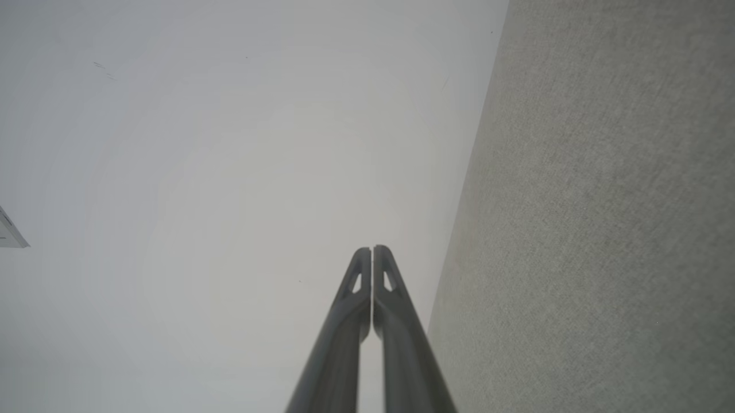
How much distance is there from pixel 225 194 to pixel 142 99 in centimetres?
20.7

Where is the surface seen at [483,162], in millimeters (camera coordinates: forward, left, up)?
(349, -144, 55)

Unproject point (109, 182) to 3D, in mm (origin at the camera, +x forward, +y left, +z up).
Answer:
(518, 483, 47)

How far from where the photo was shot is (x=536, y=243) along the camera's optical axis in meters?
0.220

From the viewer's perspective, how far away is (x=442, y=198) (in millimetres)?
584

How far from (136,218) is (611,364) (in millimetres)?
722

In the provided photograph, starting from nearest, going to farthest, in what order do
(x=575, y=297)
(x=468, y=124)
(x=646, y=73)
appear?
(x=646, y=73) < (x=575, y=297) < (x=468, y=124)

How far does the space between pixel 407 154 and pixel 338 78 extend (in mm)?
183

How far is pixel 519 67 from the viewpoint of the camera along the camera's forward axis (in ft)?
0.877

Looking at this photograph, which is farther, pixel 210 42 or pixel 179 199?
pixel 179 199

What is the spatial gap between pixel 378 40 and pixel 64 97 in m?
0.534

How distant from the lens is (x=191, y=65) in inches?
17.57

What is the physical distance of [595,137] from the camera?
0.548 ft

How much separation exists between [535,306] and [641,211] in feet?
0.362

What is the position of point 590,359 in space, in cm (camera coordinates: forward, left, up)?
(16.5, -13.3, -9.1)

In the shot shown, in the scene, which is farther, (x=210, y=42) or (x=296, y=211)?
(x=296, y=211)

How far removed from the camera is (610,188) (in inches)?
6.10

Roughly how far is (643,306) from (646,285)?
0.010 meters

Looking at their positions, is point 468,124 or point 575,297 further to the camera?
point 468,124

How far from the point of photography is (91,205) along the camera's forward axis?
0.534m

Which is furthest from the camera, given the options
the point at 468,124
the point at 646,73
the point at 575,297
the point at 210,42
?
the point at 468,124

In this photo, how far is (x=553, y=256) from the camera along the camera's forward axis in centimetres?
19.9

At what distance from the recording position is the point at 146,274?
0.613 meters
